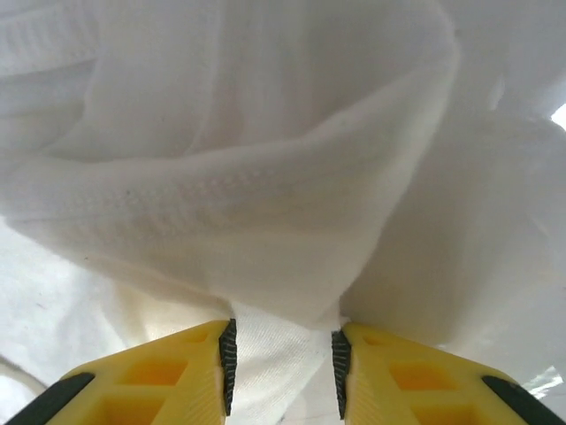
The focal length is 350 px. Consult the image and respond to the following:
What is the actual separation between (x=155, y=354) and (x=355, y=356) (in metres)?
0.04

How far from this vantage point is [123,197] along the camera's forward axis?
84mm

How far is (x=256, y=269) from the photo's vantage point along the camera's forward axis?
87 millimetres

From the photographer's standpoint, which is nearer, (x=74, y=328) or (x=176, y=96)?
(x=176, y=96)

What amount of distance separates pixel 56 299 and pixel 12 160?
5.2 cm

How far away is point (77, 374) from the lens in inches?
2.46

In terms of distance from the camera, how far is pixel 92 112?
8.1 cm

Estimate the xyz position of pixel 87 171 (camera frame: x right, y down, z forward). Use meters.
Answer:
(-0.049, -0.010, 0.087)

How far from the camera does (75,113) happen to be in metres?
0.08

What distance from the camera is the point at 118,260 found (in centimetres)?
9.5

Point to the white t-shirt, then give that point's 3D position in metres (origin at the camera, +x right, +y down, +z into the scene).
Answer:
(264,176), at (-0.004, -0.008, 0.076)

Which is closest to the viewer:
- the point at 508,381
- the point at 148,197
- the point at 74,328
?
the point at 508,381

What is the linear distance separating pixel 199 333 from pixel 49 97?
0.07 meters

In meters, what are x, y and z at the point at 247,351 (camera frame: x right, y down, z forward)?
(-0.010, 0.041, 0.101)

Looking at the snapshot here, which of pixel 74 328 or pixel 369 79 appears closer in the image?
pixel 369 79

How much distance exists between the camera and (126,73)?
0.247ft

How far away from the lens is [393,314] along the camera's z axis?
8.6 centimetres
